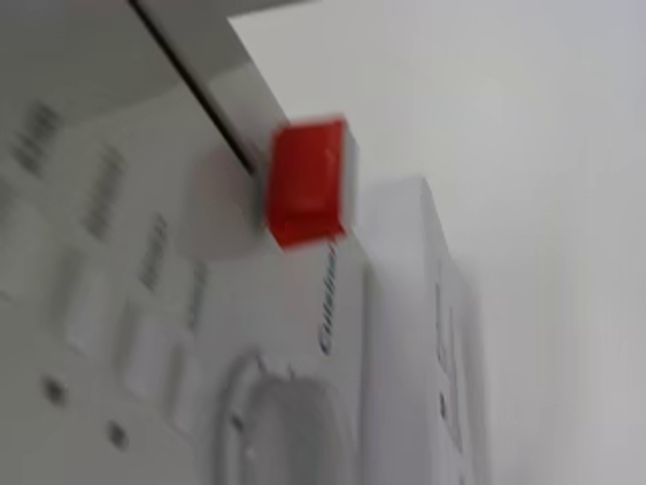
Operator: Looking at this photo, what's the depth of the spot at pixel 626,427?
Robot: Approx. 0.214 meters.
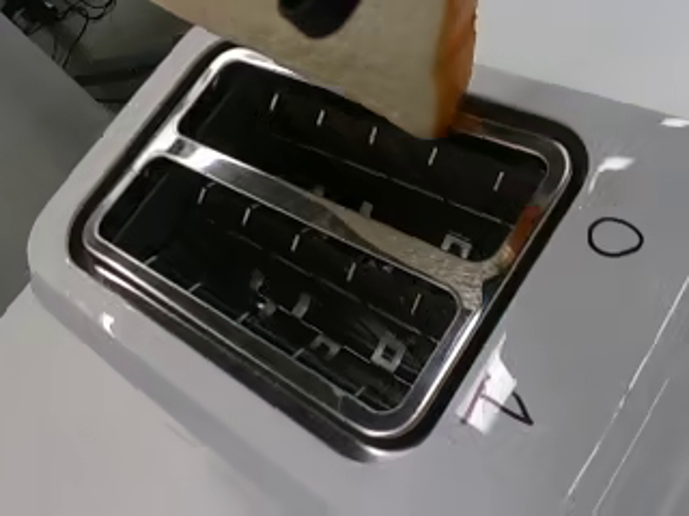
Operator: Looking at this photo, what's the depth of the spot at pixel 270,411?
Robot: Approx. 0.179 meters.
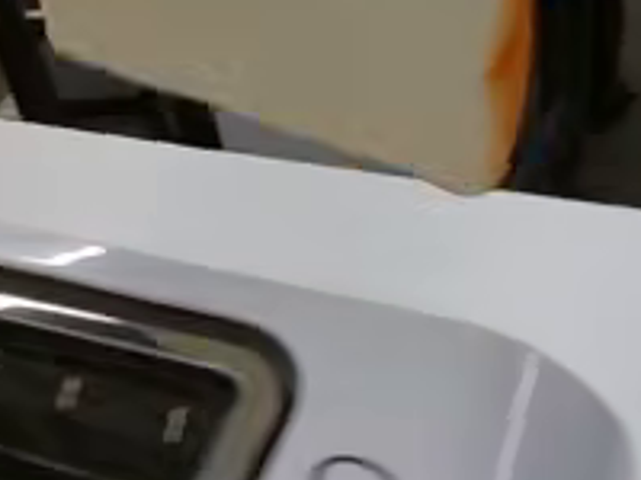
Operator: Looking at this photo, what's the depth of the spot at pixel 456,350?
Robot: Approx. 0.172 meters.
